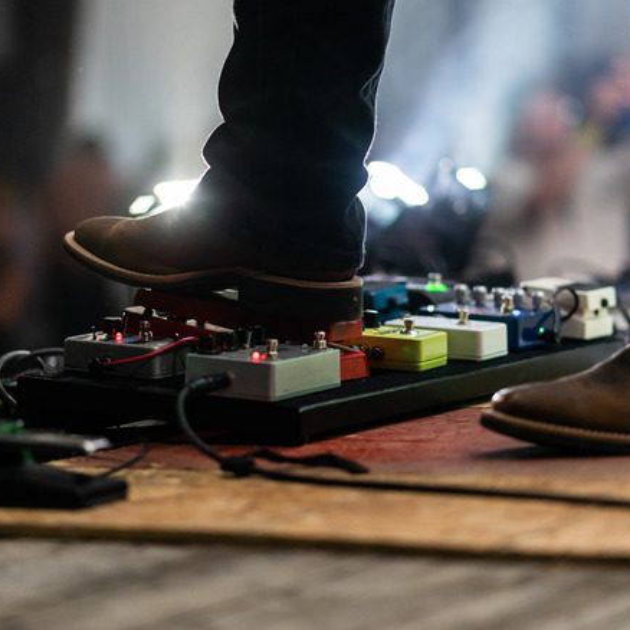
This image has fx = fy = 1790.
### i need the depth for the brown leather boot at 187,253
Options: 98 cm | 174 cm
174 cm

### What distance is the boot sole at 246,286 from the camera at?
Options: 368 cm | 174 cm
174 cm

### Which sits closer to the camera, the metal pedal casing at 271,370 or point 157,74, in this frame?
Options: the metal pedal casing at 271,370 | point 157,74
the metal pedal casing at 271,370

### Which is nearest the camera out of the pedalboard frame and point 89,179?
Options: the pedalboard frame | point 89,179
the pedalboard frame

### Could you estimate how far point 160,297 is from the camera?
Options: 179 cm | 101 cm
179 cm

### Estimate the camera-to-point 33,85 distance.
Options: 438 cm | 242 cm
242 cm

